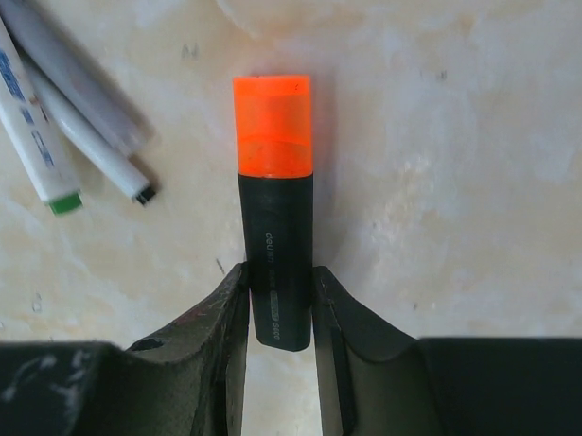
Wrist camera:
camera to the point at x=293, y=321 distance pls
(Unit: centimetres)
14.3
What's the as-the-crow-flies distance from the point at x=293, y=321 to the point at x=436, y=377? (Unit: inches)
4.4
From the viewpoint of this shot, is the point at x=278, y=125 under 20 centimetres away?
Yes
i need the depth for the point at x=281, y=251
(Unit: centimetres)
13.1
